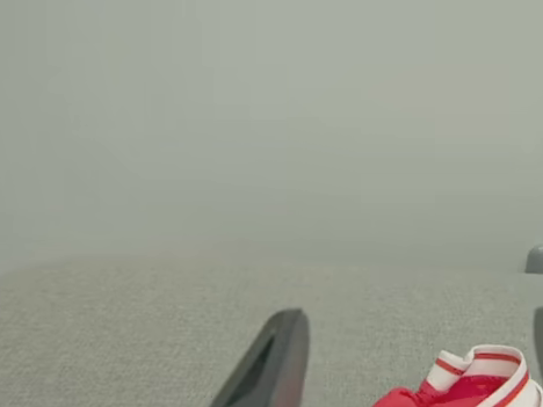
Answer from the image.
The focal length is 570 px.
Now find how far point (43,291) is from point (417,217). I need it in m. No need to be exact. 0.48 m.
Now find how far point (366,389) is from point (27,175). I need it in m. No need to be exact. 0.67 m.
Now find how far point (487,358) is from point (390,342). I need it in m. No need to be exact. 0.09 m.
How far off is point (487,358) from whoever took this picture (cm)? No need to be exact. 27 cm.
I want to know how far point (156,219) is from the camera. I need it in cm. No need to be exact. 86 cm.
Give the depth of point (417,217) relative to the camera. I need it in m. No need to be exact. 0.78 m.
